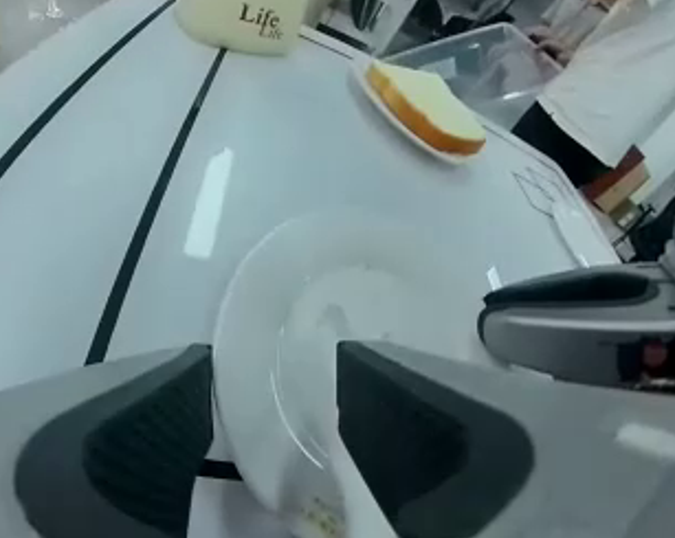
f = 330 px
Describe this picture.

A robot gripper's jaws are over a pale round plate on a shiny table, with a slice of bread on a dish, a clear plastic container and a cream-coloured item marked "Life" farther back.

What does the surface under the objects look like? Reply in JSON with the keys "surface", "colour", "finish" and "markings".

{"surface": "table", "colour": "white", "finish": "glossy", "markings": "black lines"}

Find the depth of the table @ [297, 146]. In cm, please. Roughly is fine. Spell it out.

Twenty-two centimetres

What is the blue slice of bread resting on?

The bread isn't blue but pale yellow with a brown crust, and it rests on a white dish.

